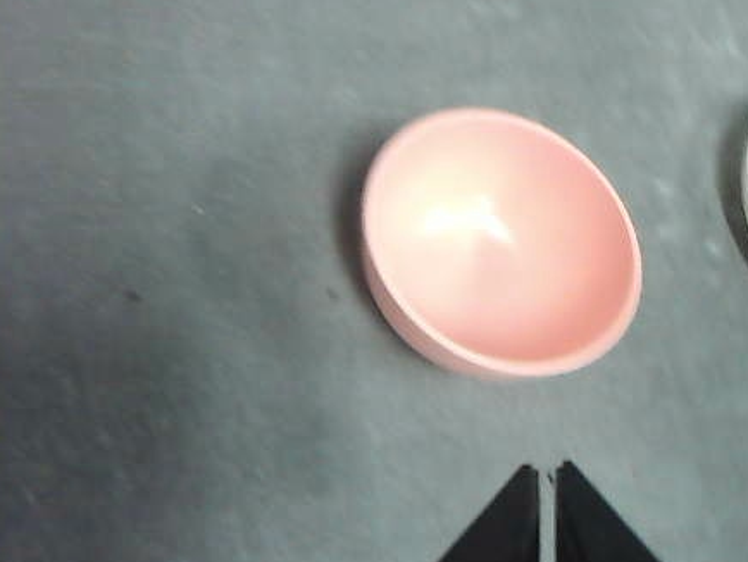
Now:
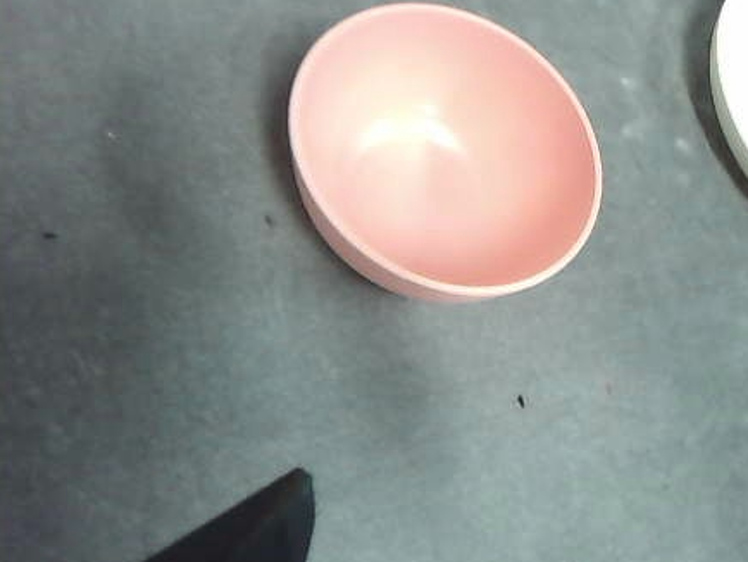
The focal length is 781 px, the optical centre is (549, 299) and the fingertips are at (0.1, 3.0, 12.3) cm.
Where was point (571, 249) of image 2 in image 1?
[607, 334]
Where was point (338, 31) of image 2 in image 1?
[409, 132]
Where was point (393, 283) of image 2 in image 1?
[440, 357]
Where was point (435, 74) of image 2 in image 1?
[491, 173]
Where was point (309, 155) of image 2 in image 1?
[377, 237]
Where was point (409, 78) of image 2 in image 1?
[469, 175]
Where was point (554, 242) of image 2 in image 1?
[591, 327]
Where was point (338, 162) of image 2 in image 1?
[401, 246]
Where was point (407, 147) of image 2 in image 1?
[463, 236]
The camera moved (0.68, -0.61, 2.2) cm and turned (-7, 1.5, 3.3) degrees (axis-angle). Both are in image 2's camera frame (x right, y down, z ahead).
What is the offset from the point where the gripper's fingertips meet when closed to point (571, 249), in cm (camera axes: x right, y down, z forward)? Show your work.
Match in image 1: (607, 334)
Lens distortion: small
Without the rotation = (607, 334) rotated by (7, -1.5, -3.3) degrees = (586, 236)
Shift in x = 586 - 571 = 15 px
Pixels from centre = 586 - 549 = 37 px
Depth = (focal length × move right - pixels from centre × move ahead) / shift = (781 × 0.68 - 37 × 2.2) / 15 = (531.08 - 81.4) / 15 = 449.68 / 15 = 30.0 cm
Right of the camera = (x - centre x) × depth / focal length = (571 - 549) × 30.0 / 781 = 0.8 cm
Down from the camera = (y - centre y) × depth / focal length = (249 - 299) × 30.0 / 781 = -1.9 cm
From the fingertips = (right, down, depth) - fingertips = (0.8, -1.9, 30.0) - (0.1, 3.0, 12.3) = (0.7, -4.9, 17.7) cm
Is that point where the fingertips would close? no
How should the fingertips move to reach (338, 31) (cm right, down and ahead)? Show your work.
Match in image 1: (409, 132)
Lens distortion: small
Without the rotation = (409, 132) rotated by (7, -1.5, -3.3) degrees = (370, 37)
Shift in x = 370 - 338 = 32 px
Pixels from centre = 370 - 549 = -179 px
Depth = (focal length × move right - pixels from centre × move ahead) / shift = (781 × 0.68 - (-179) × 2.2) / 32 = (531.08 - (-393.8)) / 32 = 924.88 / 32 = 28.9 cm
Right of the camera ≈ -7.7 cm
Down from the camera ≈ -9.8 cm
From the fingertips = (right, down, depth) - fingertips = (-7.7, -9.8, 28.9) - (0.1, 3.0, 12.3) = (-7.8, -12.8, 16.6) cm
Is that point where the fingertips would close? no
